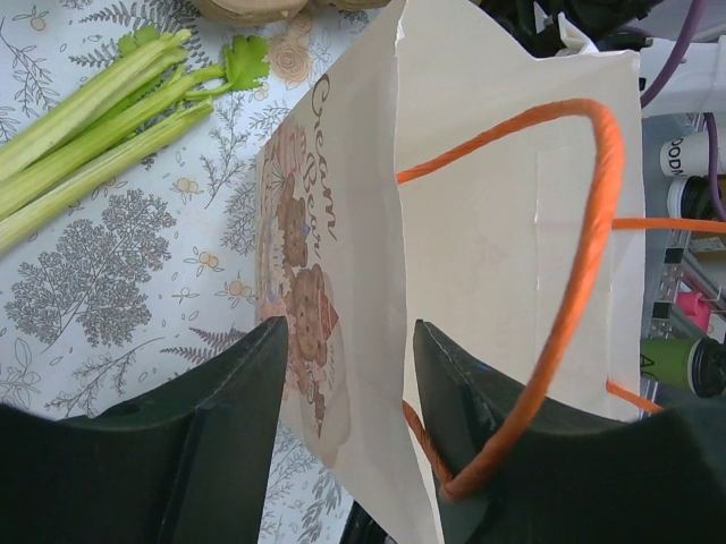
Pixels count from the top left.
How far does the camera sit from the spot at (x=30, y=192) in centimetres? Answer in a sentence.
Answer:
Looking through the camera, the spot at (x=30, y=192) is about 27.7cm away.
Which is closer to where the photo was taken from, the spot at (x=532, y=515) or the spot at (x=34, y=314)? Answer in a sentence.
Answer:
Of the spot at (x=532, y=515) and the spot at (x=34, y=314), the shallower in depth is the spot at (x=532, y=515).
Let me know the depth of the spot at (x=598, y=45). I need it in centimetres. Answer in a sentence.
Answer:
Measured from the camera, the spot at (x=598, y=45) is 38.5cm away.
